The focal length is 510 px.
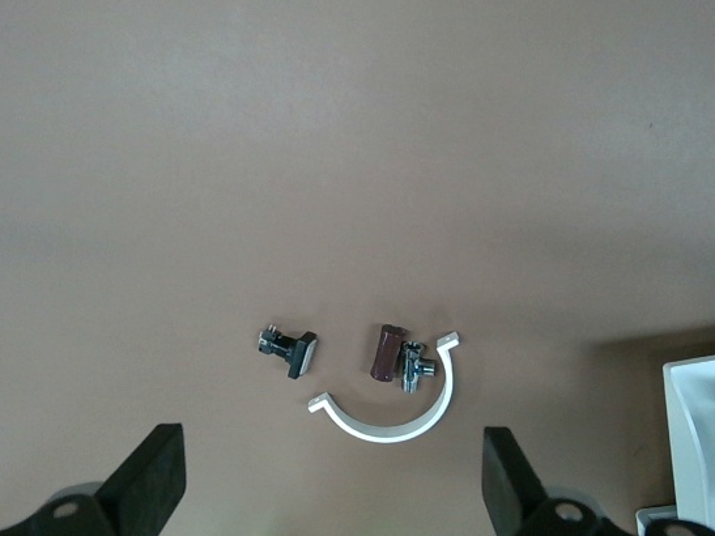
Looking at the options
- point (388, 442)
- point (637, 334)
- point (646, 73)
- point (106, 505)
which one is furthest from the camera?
point (388, 442)

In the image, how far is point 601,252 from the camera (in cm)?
55.8

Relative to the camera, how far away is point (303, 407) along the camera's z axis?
636 millimetres

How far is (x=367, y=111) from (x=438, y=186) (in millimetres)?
112

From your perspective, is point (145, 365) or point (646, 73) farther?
point (145, 365)

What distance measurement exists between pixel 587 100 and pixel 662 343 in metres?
0.290

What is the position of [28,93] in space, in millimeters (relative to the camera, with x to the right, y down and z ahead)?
(-375, -199, 576)

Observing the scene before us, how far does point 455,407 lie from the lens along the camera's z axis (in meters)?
0.617

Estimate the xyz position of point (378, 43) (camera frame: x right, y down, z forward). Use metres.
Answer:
(0.022, -0.236, 0.529)

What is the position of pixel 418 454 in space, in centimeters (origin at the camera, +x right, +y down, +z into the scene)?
(7.7, 23.4, 63.7)

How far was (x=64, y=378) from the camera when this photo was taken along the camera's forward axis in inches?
25.91

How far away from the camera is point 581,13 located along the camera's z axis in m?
0.504

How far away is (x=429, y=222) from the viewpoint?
56.8 centimetres

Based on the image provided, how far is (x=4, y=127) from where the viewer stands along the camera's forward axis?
1.928 ft

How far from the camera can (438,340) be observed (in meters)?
0.596

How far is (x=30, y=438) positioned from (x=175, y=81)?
0.512 metres

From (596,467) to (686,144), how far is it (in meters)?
0.392

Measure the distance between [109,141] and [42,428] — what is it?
0.395 m

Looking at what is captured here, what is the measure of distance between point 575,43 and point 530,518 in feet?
1.730

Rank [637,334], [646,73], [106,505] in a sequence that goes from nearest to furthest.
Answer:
[106,505], [646,73], [637,334]

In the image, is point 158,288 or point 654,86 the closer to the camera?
point 654,86

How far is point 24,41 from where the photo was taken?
56.2 centimetres

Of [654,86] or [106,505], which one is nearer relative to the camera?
[106,505]
